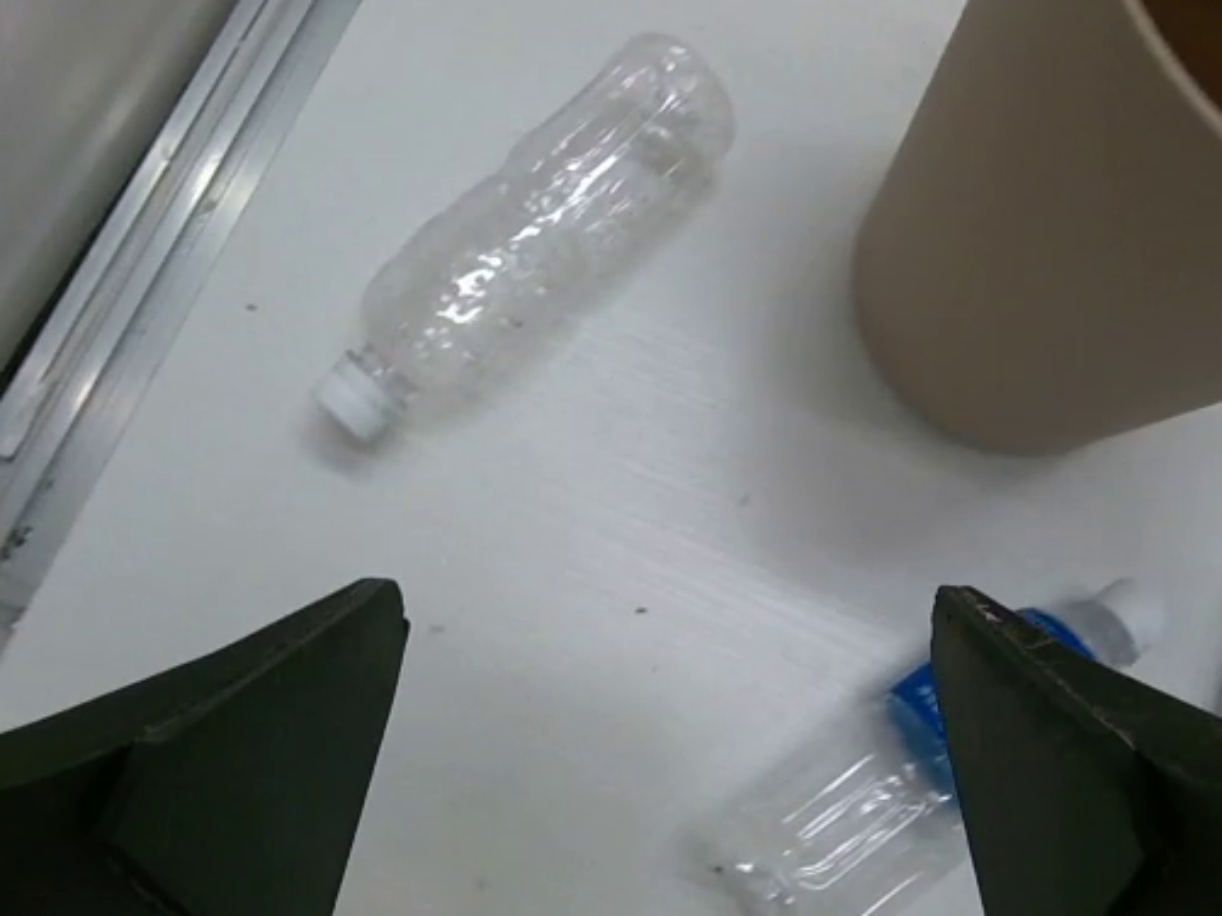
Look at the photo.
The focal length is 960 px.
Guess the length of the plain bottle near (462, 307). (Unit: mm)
211 mm, roughly.
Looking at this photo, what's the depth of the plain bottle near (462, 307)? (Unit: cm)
Around 39.2 cm.
